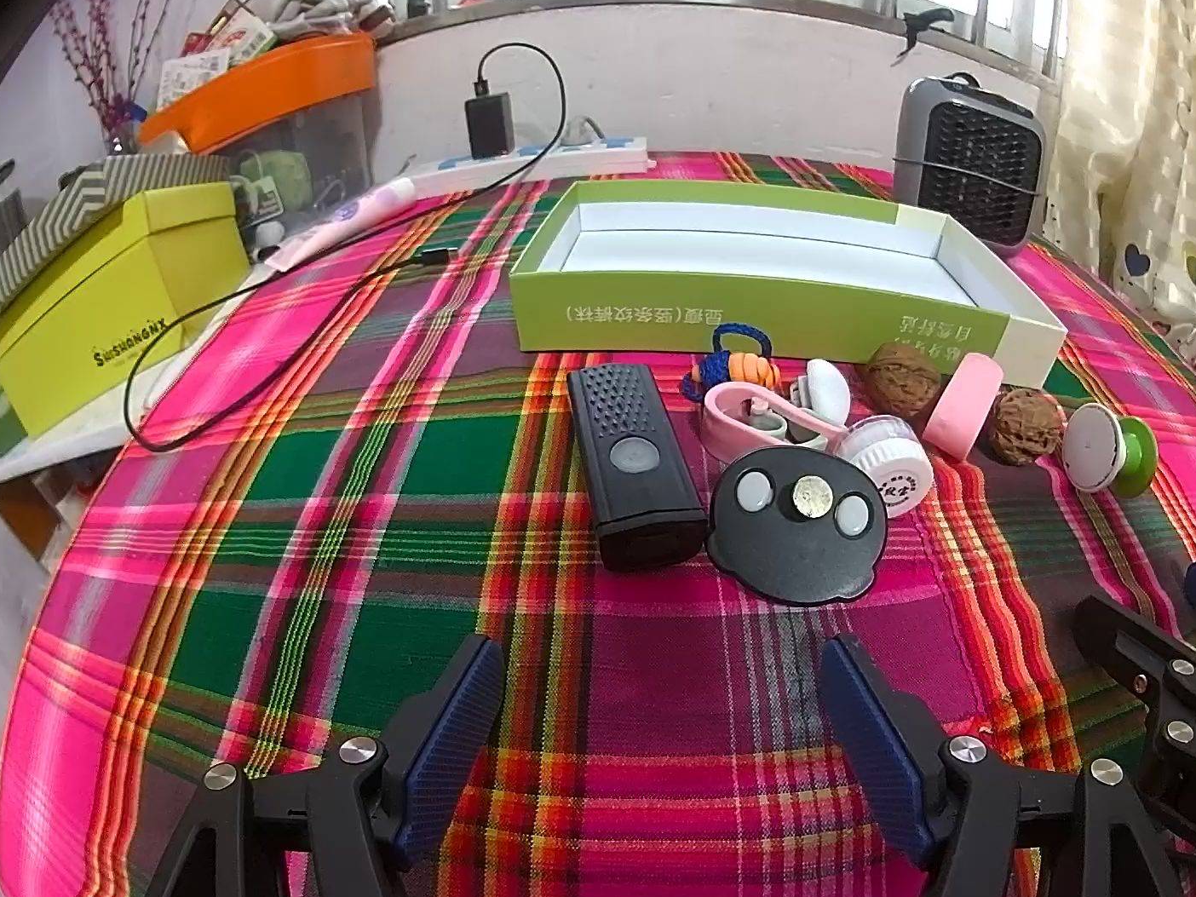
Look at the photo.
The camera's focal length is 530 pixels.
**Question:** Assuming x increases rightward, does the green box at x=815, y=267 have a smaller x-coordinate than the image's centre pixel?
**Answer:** no

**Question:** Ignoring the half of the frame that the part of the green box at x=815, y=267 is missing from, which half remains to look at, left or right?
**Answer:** right

